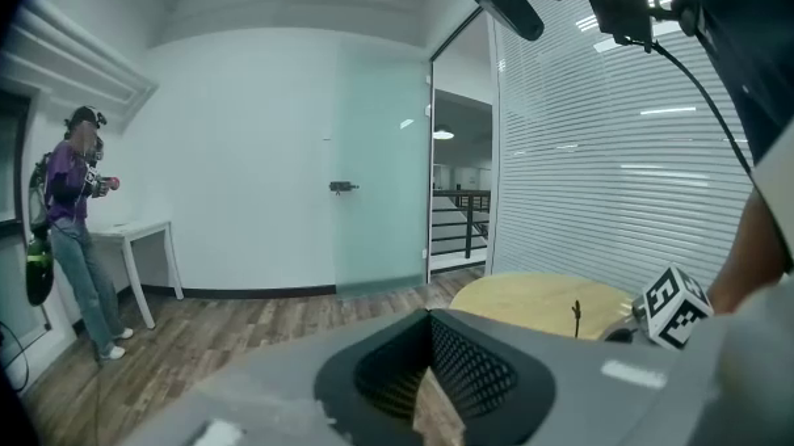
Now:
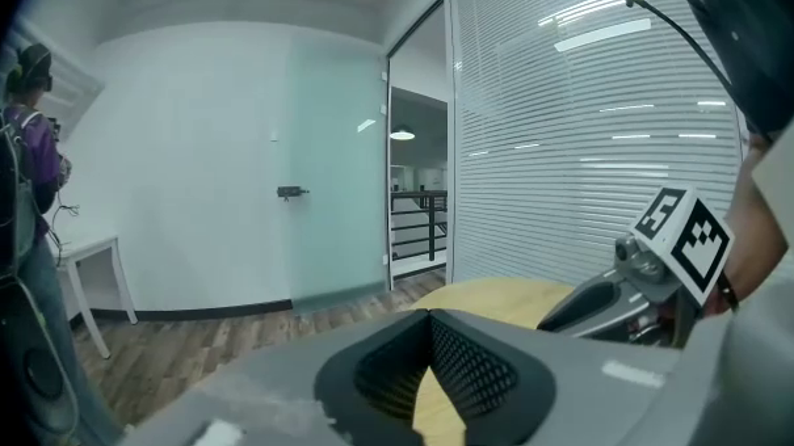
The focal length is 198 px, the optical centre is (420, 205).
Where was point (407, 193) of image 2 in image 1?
[444, 191]
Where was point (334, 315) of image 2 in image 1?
[374, 302]
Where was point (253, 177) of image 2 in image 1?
[306, 173]
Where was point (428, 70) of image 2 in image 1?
[472, 73]
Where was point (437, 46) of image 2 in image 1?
[481, 52]
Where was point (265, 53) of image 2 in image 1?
[315, 58]
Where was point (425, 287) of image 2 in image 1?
[460, 283]
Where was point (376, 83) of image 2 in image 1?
[420, 86]
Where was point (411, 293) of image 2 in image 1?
[446, 287]
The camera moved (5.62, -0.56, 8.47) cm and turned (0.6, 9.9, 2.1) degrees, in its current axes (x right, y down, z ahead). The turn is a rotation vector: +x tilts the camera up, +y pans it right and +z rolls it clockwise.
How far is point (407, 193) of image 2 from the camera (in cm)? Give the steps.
Same point in image 1: (444, 191)
Lens distortion: small
With the camera's turn undone = (444, 191) rotated by (-0.6, -9.9, -2.1) degrees = (409, 193)
Parallax in x = 409 - 407 = 2 px, too small to triangulate
Depth ≈ 207.4 cm
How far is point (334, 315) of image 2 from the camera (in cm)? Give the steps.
Same point in image 1: (374, 302)
Lens distortion: too large to triangulate
Depth ≈ 139.9 cm
